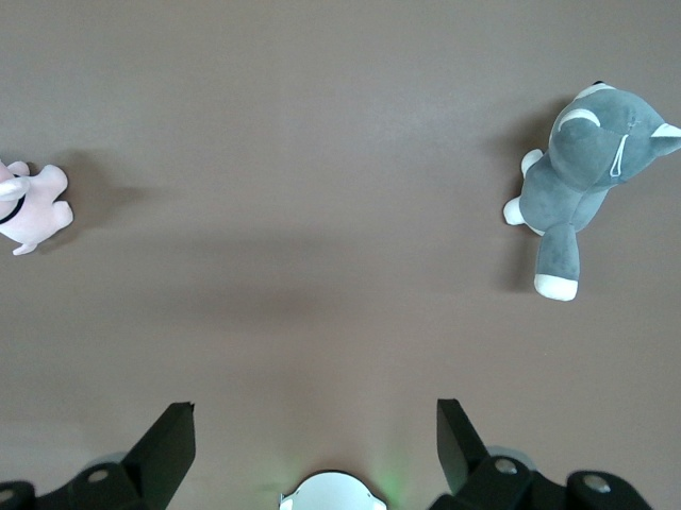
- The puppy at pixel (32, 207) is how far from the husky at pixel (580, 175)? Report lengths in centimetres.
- roughly 72.9 cm
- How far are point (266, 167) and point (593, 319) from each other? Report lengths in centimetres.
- roughly 56.5 cm
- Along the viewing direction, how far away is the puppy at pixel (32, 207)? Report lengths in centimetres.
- roughly 57.8 cm
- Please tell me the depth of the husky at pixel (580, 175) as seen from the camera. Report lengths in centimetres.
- roughly 48.6 cm
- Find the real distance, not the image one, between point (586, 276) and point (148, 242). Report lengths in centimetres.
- roughly 69.0 cm
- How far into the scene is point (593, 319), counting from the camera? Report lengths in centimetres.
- roughly 65.1 cm
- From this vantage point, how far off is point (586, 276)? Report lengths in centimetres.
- roughly 63.6 cm
